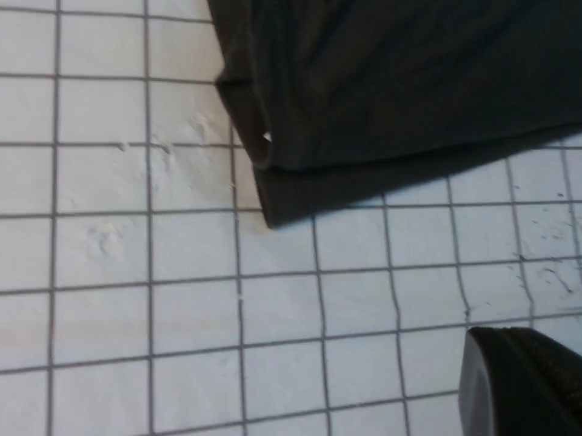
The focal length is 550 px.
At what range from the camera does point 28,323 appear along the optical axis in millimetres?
274

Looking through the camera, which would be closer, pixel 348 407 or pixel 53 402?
pixel 53 402

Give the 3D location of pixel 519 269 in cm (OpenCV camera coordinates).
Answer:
(15.1, 3.4, 36.1)

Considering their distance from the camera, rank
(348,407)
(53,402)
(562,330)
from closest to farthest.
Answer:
(53,402) → (348,407) → (562,330)

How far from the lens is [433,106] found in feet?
1.05

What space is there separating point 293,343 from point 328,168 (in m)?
0.10

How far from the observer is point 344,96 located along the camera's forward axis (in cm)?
30.4

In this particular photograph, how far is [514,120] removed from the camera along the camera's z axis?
1.138 ft

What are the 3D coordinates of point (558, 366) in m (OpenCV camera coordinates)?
(0.047, 0.026, 0.096)

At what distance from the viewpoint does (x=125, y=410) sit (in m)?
0.28

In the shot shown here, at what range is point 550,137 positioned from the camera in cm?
38.7

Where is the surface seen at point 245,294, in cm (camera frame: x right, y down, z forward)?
(-2.5, 4.3, 30.7)

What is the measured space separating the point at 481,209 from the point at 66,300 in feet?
0.85

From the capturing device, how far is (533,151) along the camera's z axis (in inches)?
15.15

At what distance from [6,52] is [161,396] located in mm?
202

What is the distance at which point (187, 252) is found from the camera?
0.996 ft

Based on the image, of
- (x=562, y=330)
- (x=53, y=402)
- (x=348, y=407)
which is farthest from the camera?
(x=562, y=330)

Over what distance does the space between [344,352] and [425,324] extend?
0.183ft

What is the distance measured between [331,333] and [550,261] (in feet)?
0.54

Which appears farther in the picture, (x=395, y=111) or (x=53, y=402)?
(x=395, y=111)

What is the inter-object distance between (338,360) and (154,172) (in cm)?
14.9

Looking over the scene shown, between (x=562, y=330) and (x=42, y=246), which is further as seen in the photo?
(x=562, y=330)

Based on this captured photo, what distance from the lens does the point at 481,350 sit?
0.10 metres
